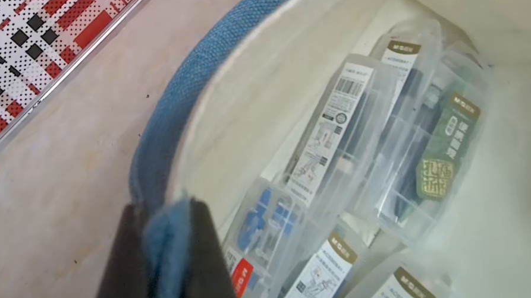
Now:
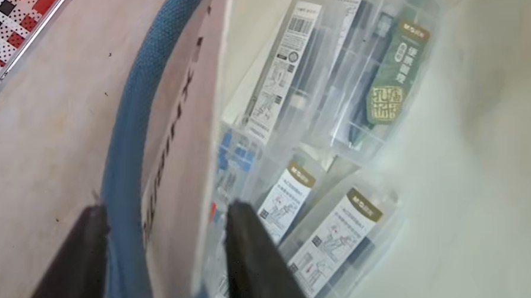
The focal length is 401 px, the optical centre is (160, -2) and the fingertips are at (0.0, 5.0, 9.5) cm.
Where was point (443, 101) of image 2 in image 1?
[498, 182]
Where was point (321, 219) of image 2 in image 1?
out of view
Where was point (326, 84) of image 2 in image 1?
[374, 150]
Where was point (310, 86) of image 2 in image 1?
[358, 151]
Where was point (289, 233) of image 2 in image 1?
out of view
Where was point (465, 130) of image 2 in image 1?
[526, 214]
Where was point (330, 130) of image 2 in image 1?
[376, 201]
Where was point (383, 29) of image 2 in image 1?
[432, 100]
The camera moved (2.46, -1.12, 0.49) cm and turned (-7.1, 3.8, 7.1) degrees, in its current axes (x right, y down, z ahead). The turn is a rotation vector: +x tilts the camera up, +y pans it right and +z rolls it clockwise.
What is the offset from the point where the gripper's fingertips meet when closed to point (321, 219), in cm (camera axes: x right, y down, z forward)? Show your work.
In image 1: out of view, so can't triangulate
Estimated depth ≈ 26.8 cm
Right of the camera ≈ 10.7 cm
Down from the camera ≈ 13.9 cm
From the fingertips = (right, down, depth) − fingertips = (10.7, 13.9, 26.8) − (0.0, 5.0, 9.5) = (10.7, 8.9, 17.3) cm
Is that point where the fingertips would close? no
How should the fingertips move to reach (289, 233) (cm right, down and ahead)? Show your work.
In image 1: out of view, so can't triangulate
Estimated depth ≈ 27.0 cm
Right of the camera ≈ 8.7 cm
Down from the camera ≈ 14.9 cm
From the fingertips = (right, down, depth) − fingertips = (8.7, 14.9, 27.0) − (0.0, 5.0, 9.5) = (8.7, 9.9, 17.5) cm
Is that point where the fingertips would close? no
